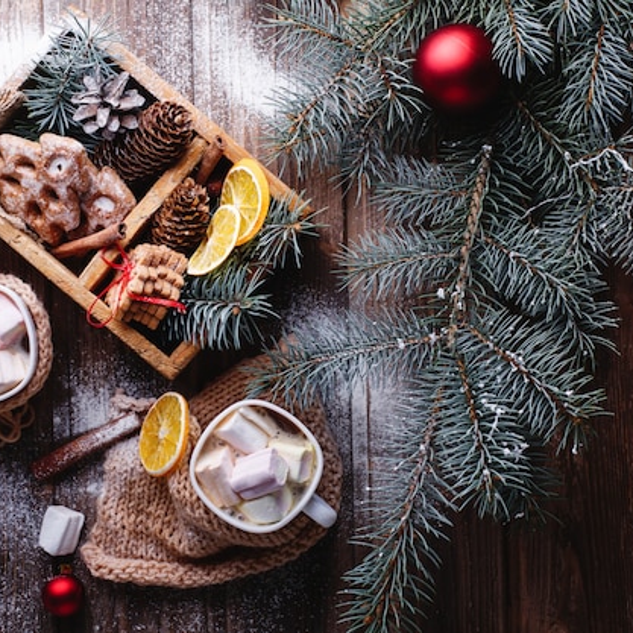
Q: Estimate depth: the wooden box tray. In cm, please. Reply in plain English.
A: Relative to the camera, the wooden box tray sits at a depth of 90.0 centimetres.
